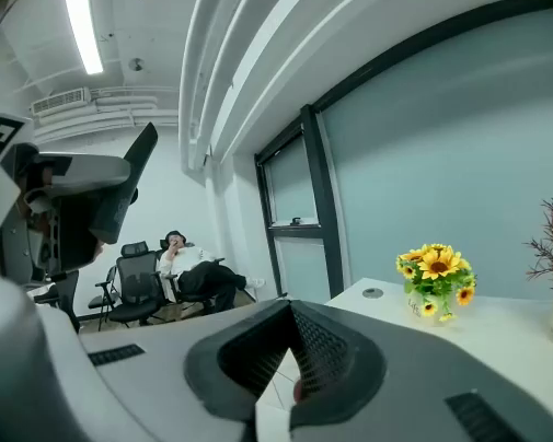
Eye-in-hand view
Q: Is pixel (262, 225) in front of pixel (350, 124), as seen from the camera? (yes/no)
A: no
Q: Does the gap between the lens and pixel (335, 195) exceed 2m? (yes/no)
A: no
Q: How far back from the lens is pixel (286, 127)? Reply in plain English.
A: Its depth is about 1.27m.
